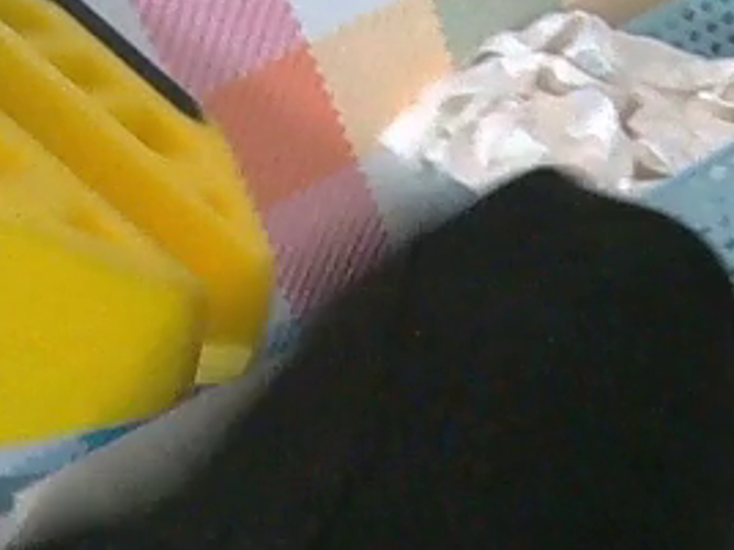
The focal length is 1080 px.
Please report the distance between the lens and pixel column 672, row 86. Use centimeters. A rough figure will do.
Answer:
72 cm
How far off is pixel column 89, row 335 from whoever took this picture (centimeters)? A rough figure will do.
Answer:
11 cm
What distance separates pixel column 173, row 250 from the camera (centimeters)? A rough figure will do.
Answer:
13 cm
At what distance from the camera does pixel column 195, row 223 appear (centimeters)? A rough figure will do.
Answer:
13 cm
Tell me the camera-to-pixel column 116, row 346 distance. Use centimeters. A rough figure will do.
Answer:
11 cm
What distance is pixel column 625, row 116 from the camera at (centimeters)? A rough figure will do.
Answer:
69 cm
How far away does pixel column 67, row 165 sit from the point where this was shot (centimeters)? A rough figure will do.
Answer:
13 cm
